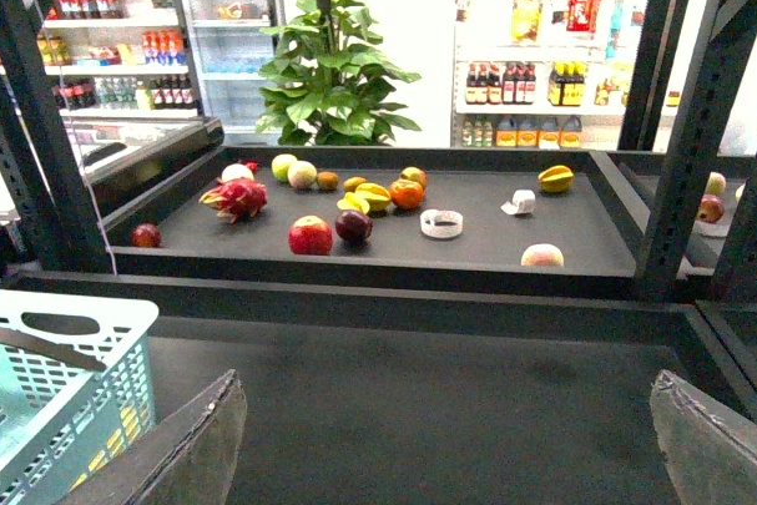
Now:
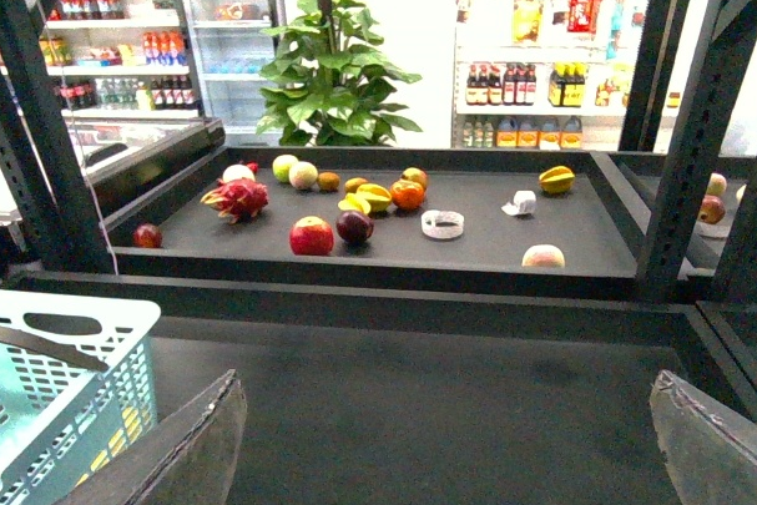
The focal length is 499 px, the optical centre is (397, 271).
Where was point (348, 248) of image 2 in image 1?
[347, 247]
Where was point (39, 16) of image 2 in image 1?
[37, 15]
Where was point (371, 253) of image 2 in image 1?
[370, 252]
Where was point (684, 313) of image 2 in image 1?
[682, 312]
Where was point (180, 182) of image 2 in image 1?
[178, 182]
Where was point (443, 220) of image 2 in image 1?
[442, 219]
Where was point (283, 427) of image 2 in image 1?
[282, 426]
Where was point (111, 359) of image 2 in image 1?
[109, 359]
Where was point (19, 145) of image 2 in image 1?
[17, 144]
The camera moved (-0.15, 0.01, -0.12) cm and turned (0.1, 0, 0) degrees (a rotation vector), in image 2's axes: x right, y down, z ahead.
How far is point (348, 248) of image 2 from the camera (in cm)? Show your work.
Same point in image 1: (347, 247)
Lens distortion: small
Corrected for the turn = (347, 247) rotated by (-0.1, 0, 0) degrees = (347, 248)
Parallax in x = 347 − 348 = -1 px, too small to triangulate
Depth by eye ≈ 111.7 cm
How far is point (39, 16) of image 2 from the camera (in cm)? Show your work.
Same point in image 1: (37, 15)
Lens distortion: small
Corrected for the turn = (37, 15) rotated by (-0.1, 0, 0) degrees = (37, 16)
Parallax in x = 37 − 39 = -2 px, too small to triangulate
Depth by eye ≈ 86.2 cm
